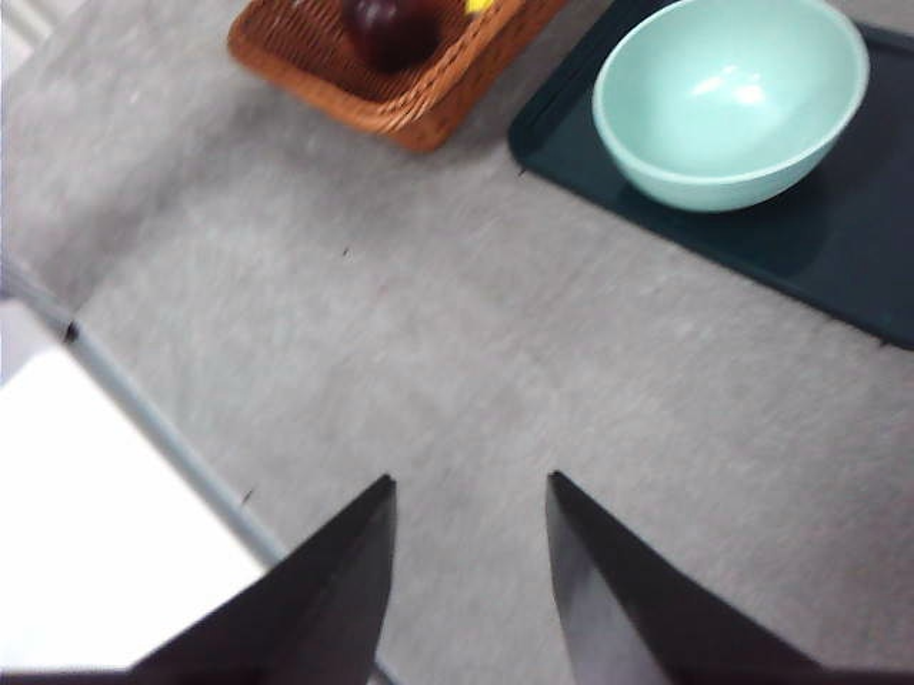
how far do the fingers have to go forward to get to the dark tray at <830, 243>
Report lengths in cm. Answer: 20.8 cm
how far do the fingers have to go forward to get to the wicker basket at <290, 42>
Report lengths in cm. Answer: 41.5 cm
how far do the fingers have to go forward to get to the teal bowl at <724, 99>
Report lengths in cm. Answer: 28.0 cm
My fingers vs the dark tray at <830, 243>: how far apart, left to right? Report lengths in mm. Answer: right by 176 mm
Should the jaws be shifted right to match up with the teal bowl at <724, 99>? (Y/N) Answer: Y
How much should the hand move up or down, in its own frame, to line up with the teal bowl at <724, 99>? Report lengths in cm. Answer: up by 6.7 cm
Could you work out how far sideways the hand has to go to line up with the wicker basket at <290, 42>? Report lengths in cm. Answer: left by 12.9 cm
